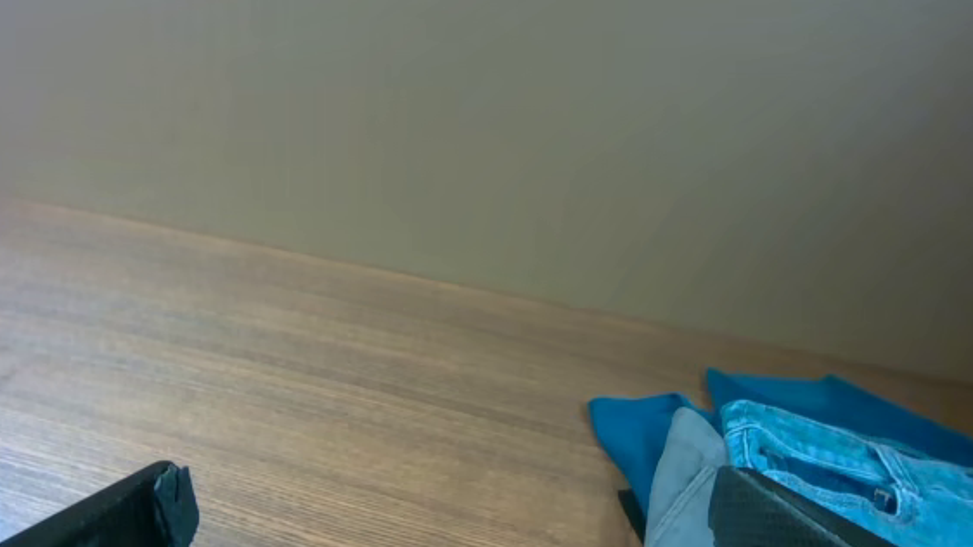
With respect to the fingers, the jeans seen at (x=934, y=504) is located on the right.
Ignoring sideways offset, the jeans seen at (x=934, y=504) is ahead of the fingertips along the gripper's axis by 18.8 centimeters.
